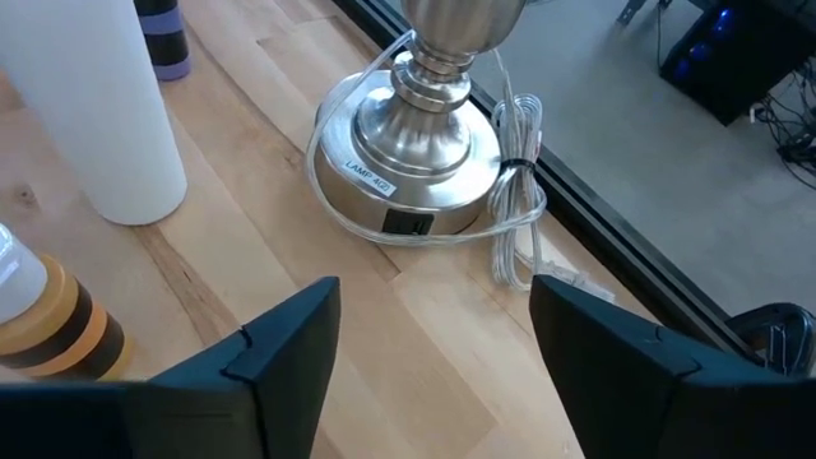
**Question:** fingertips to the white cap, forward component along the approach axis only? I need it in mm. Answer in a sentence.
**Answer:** Counting only the direction the gripper points, the white cap is ahead of the jaw tips by 9 mm.

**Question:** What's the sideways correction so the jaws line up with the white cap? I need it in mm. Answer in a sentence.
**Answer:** To be in line with the white cap, the fingertips should slide 120 mm left.

